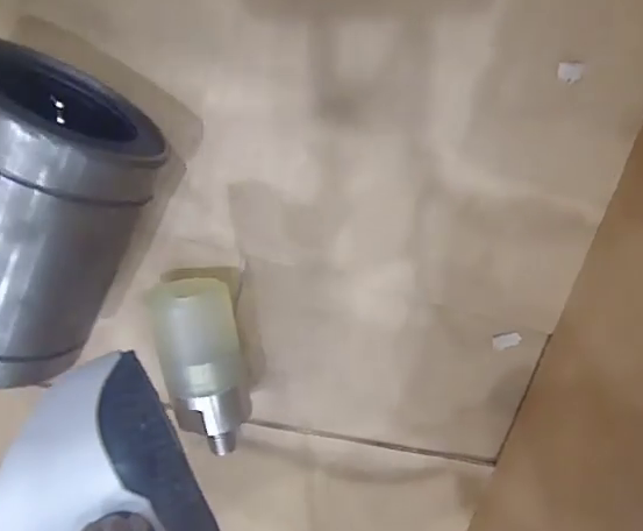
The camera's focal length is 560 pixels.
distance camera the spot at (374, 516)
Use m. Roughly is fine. approx. 0.22 metres
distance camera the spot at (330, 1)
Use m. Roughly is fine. approx. 0.17 metres
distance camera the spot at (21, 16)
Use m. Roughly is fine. approx. 0.17 metres
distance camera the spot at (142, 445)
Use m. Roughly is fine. approx. 0.10 metres
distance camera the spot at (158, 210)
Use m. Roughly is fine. approx. 0.19 metres
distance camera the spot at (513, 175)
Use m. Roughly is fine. approx. 0.18 metres
